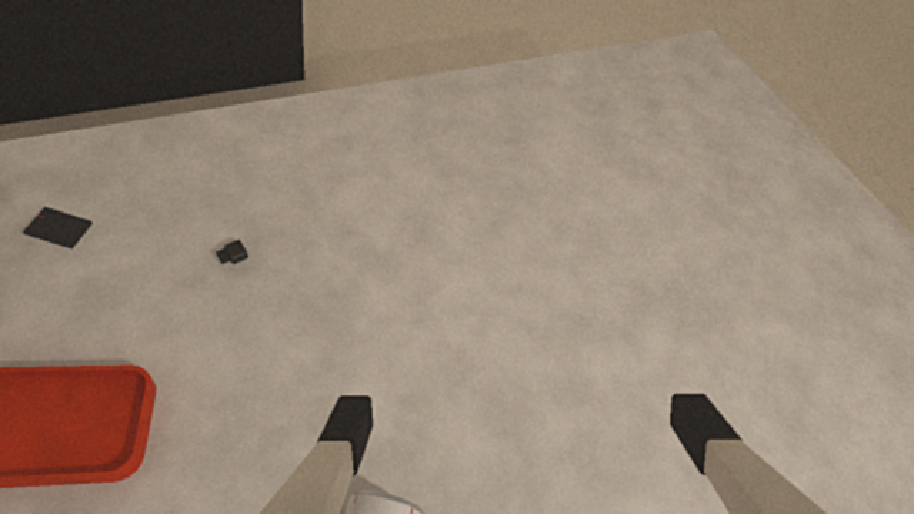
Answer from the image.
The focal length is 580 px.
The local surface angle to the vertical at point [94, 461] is 90°.
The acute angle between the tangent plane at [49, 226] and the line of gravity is 90°.
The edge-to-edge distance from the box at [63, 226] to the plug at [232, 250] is 13 cm.
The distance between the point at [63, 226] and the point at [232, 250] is 17 cm.
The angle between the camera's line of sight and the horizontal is 55°.
